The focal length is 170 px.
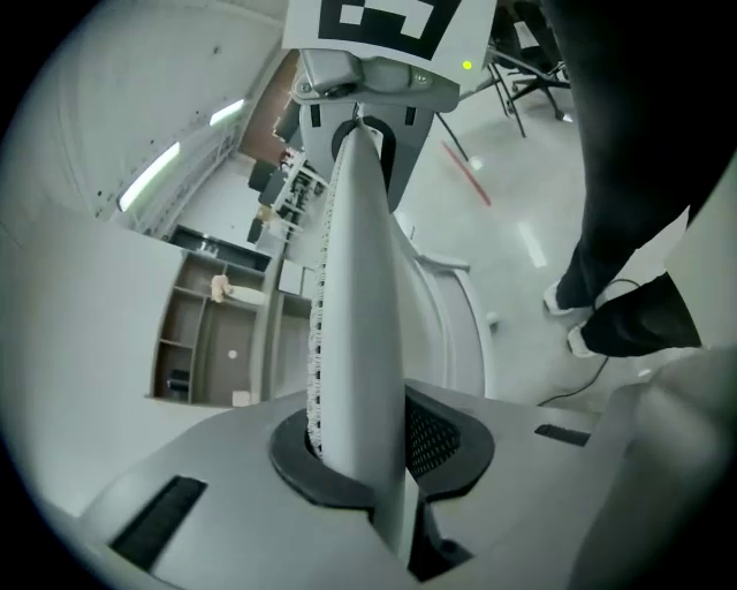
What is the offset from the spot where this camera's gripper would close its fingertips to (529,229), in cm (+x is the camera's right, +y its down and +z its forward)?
(73.1, -36.3, 51.1)

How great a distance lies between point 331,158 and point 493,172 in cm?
120.0

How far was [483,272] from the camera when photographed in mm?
755

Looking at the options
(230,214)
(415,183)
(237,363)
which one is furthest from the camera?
(230,214)

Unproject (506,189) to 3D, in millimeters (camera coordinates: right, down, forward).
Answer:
(735, -582, 722)

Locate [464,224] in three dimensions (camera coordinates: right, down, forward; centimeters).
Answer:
(52.7, -40.6, 87.5)

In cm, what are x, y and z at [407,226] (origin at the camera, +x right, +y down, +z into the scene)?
(25.9, -50.4, 119.8)

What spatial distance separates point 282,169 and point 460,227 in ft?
8.563

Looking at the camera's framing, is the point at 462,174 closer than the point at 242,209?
Yes

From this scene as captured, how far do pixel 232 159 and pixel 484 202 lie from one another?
228.35 inches

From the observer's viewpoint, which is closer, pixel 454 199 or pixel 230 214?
pixel 454 199

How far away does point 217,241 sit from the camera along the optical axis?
276.9cm

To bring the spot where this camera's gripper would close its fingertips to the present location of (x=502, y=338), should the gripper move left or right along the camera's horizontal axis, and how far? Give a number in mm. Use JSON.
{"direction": "right", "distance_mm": 552}

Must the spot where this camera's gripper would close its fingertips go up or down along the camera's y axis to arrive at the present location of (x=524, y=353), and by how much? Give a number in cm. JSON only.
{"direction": "down", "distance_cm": 17.8}

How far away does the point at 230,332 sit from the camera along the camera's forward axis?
927mm

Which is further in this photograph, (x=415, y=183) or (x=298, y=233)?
(x=298, y=233)

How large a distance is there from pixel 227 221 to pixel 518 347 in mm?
4767

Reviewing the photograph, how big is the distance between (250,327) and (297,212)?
3.418m

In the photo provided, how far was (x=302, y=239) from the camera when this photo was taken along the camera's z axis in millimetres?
3114

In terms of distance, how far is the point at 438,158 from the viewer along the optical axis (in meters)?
1.110

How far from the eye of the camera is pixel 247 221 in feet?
10.709

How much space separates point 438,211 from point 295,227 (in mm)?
2929

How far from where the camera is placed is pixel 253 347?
88.0 centimetres

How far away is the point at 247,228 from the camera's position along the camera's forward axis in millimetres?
3246

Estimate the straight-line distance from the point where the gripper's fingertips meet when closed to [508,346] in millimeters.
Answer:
765

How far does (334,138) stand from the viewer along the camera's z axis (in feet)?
0.312

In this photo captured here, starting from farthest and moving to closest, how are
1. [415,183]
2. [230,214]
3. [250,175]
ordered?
1. [230,214]
2. [250,175]
3. [415,183]
